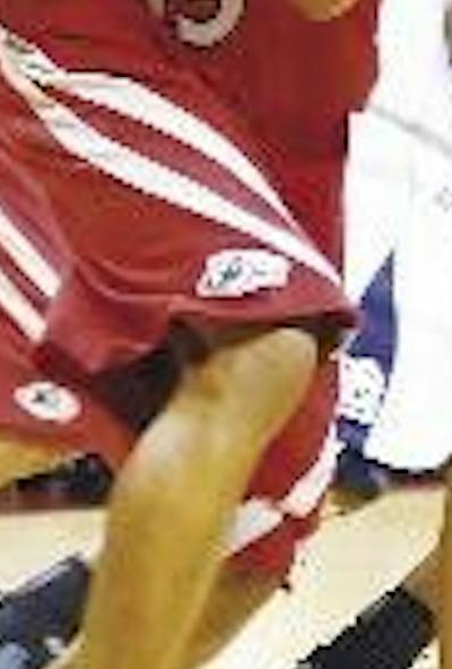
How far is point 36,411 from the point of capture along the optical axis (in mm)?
4806

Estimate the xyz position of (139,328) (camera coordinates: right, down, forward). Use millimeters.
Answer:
(-93, -7, 3408)

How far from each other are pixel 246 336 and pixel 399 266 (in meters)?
2.20

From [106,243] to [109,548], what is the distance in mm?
366

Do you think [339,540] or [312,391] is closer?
[312,391]

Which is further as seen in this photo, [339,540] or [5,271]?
[339,540]

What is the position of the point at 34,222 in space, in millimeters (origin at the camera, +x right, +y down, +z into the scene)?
(-309, -181, 5071)

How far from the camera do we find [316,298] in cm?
336

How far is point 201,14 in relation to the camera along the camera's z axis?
3.51 m

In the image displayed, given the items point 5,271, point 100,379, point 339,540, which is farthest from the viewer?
point 339,540

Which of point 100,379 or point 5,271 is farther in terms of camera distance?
point 5,271

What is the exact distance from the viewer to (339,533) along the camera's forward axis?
24.2ft

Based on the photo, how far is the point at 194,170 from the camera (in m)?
3.43

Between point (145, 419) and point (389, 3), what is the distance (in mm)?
2883

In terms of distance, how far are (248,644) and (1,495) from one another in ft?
7.74

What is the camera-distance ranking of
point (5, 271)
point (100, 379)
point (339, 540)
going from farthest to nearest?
1. point (339, 540)
2. point (5, 271)
3. point (100, 379)

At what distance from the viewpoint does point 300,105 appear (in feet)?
11.6

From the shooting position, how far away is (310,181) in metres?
3.61

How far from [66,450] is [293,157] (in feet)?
4.46

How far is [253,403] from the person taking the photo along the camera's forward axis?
3302mm

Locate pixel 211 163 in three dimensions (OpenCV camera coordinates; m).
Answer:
(-0.02, -0.19, 3.44)

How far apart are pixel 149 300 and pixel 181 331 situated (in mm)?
49

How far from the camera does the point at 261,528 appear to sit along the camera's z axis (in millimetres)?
3636
